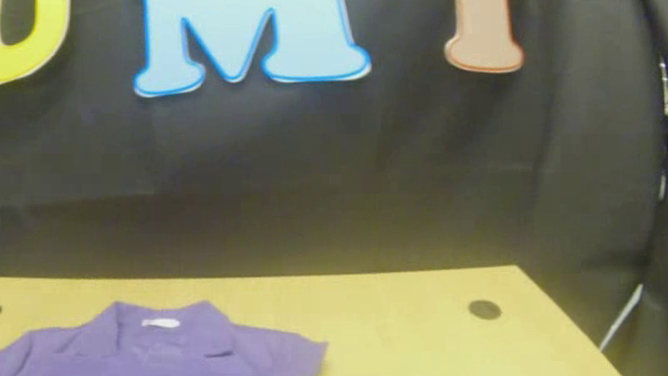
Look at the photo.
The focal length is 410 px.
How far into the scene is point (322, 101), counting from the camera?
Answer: 57.0 cm
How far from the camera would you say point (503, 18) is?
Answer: 55.6 cm
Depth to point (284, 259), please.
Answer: 64.3 cm
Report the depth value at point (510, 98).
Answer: 60.4 cm
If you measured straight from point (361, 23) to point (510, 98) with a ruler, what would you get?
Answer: 26.8 cm
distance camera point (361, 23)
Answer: 53.9 cm
